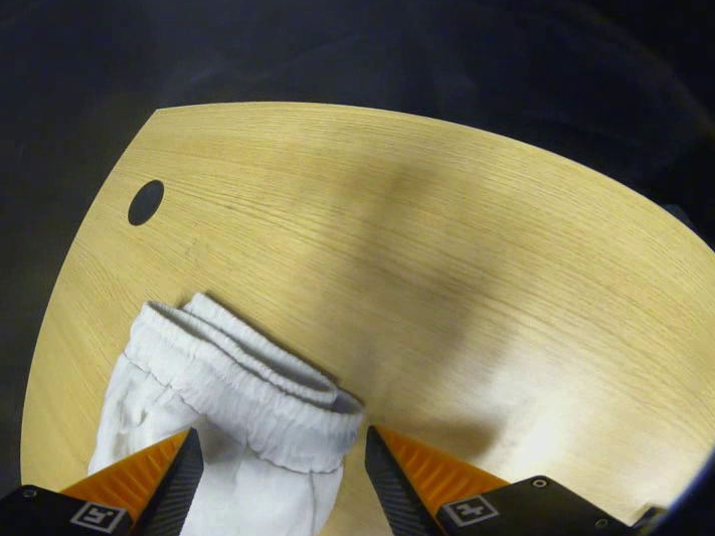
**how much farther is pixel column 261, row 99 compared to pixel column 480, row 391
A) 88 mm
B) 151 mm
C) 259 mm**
C)

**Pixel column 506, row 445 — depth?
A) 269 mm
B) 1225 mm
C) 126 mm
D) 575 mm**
C)

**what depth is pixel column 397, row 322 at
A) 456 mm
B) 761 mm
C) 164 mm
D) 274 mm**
C)

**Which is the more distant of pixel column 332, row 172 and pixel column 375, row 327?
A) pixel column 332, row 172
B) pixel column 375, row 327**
A)

